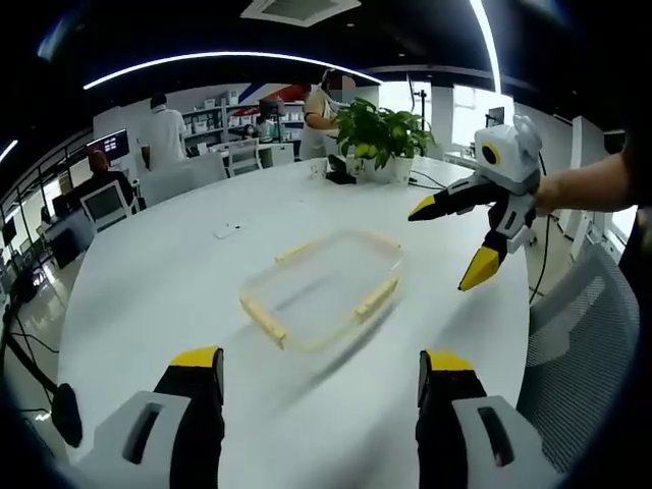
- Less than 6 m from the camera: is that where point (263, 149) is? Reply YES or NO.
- YES
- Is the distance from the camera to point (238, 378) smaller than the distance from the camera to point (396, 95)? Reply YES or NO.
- YES
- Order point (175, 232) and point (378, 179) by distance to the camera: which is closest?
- point (175, 232)
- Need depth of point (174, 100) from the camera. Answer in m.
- ~3.59 m
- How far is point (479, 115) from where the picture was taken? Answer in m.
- ~3.46 m
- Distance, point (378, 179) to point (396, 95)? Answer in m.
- ~6.25 m
